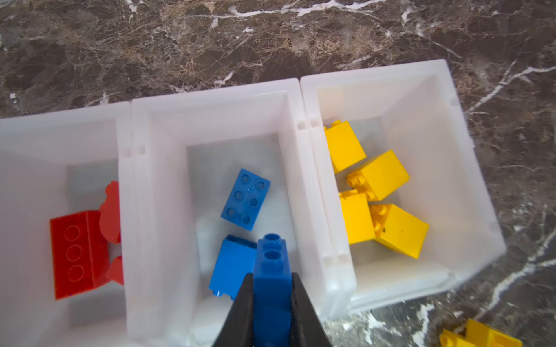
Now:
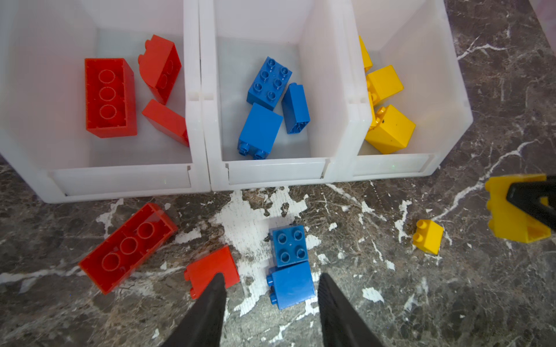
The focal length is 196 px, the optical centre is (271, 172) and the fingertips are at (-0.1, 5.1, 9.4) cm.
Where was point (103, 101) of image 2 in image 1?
[70, 262]
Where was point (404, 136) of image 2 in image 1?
[415, 244]
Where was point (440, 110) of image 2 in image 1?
[458, 223]
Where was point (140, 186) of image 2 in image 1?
out of view
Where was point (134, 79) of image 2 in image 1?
[99, 229]
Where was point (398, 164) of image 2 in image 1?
[407, 288]
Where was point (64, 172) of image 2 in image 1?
out of view
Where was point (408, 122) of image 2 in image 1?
[418, 224]
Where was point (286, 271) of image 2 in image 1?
out of view
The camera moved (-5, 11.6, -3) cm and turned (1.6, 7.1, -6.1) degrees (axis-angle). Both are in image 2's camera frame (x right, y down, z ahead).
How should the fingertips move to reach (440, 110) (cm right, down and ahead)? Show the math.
In image 1: (458, 223)
Lens distortion: small
Corrected for the turn = (458, 223) rotated by (-1.6, -7.1, 6.1) degrees = (412, 240)
Shift in y = 240 - 110 = 130 px
Pixels from centre = 240 - 172 = 68 px
Depth = (focal length * move down - pixels from centre * move ahead) / shift = (196 * 11.6 - 68 * (-3)) / 130 = (2273.6 - (-204)) / 130 = 2477.6 / 130 = 19.1 cm
Right of the camera ≈ 16.6 cm
Down from the camera ≈ -5.7 cm
From the fingertips = (right, down, depth) - fingertips = (16.6, -5.7, 19.1) - (-0.1, 5.1, 9.4) = (16.7, -10.8, 9.7) cm
If I closed now, would that point be between the fingertips? no
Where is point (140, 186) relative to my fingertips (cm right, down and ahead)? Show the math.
In image 1: out of view, so can't triangulate
Depth ≈ 15.6 cm
Right of the camera = (x - centre x) * depth / focal length = (140 - 271) * 15.6 / 196 = -10.4 cm
Down from the camera = (y - centre y) * depth / focal length = (186 - 172) * 15.6 / 196 = 1.1 cm
From the fingertips = (right, down, depth) - fingertips = (-10.4, 1.1, 15.6) - (-0.1, 5.1, 9.4) = (-10.3, -4.0, 6.2) cm
If I closed now, would that point be between the fingertips? no
